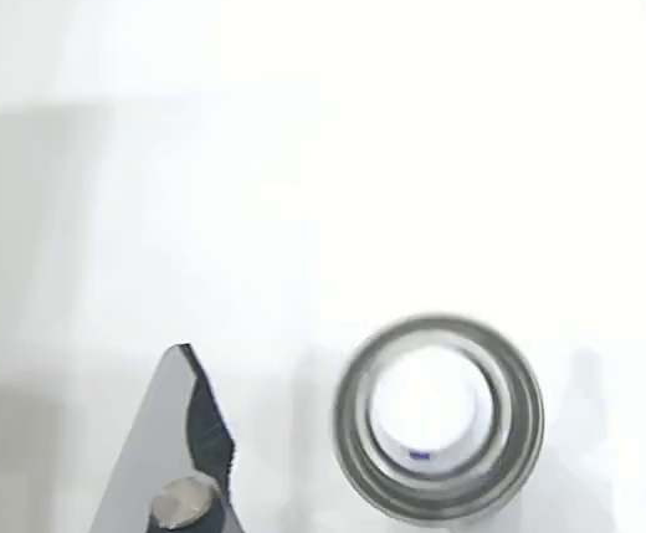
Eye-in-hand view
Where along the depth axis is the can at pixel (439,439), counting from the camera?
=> I'd say 113 millimeters.
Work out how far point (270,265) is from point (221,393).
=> About 51 millimeters, straight-line.
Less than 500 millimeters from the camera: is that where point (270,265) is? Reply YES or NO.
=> YES
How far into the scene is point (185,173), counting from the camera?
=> That's 273 millimeters.
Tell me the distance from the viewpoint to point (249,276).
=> Close to 250 millimeters.
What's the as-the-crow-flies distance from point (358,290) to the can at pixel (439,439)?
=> The distance is about 125 millimeters.
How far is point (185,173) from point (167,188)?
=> It's about 10 millimeters.
